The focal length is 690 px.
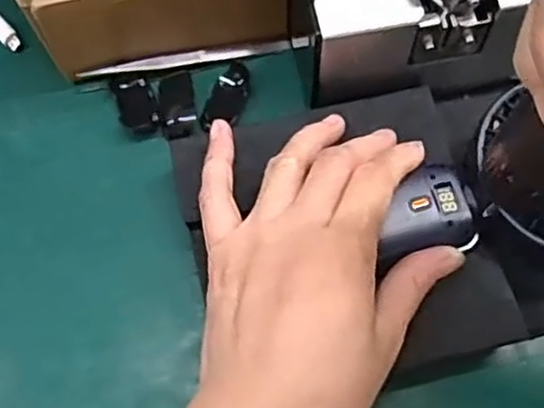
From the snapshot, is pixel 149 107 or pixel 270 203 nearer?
pixel 270 203

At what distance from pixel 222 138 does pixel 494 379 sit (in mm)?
179

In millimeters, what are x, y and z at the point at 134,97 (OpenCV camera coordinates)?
(-77, -60, 388)

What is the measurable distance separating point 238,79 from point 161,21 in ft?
0.17

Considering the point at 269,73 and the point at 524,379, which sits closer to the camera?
the point at 524,379

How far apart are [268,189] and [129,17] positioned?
0.13 metres

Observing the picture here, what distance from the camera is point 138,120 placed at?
0.38m

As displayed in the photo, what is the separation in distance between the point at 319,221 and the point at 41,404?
0.16m

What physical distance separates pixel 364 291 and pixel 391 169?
0.191 feet

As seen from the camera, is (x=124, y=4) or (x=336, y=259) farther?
(x=124, y=4)

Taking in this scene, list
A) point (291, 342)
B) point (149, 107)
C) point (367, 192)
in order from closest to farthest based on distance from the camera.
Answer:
1. point (291, 342)
2. point (367, 192)
3. point (149, 107)

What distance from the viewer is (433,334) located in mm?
308

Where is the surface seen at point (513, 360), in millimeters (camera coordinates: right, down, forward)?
(120, 78, 346)

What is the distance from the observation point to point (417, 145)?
0.32 metres

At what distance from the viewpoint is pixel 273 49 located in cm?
39.5

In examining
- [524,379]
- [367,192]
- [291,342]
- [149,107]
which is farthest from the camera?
[149,107]

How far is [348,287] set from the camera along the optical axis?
265 mm

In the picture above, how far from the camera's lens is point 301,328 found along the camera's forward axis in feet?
0.86

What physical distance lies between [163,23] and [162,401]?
0.20m

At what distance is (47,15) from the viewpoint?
33.8 cm

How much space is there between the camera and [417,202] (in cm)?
31.1

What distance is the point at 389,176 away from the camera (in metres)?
0.29

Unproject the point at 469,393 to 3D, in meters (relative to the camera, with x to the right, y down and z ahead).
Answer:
(0.098, 0.094, 0.345)
